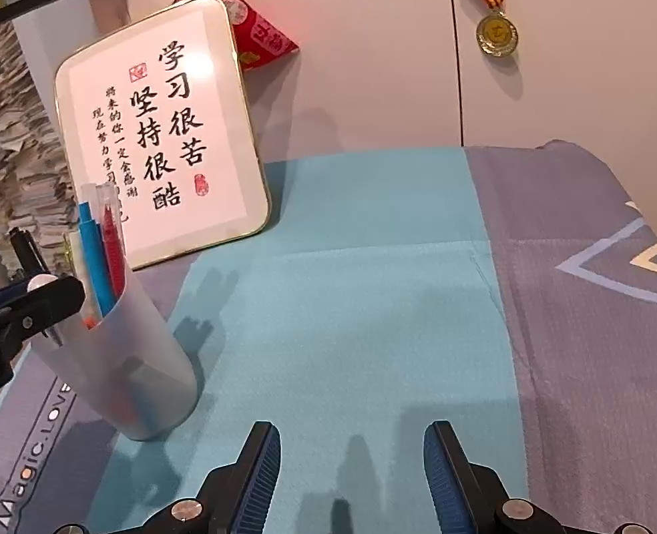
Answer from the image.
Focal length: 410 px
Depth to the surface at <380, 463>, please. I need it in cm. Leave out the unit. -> 19.1
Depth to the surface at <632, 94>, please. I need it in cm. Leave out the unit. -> 45.4
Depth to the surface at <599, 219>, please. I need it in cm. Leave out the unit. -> 30.1
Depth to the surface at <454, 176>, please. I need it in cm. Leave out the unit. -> 39.1
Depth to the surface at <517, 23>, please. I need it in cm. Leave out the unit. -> 45.8
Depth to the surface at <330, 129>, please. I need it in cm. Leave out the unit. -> 65.3
